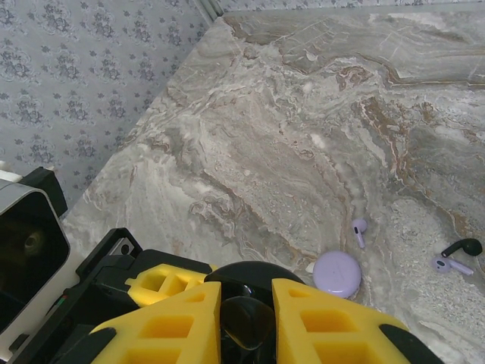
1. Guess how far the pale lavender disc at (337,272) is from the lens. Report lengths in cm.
30.7 cm.
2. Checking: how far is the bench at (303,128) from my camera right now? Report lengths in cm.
44.2 cm.
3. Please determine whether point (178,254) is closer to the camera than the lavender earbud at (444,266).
No.
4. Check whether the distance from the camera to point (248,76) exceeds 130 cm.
No.
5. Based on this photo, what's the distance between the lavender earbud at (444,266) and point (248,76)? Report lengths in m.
0.441 m.
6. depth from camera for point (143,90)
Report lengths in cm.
72.0 cm.
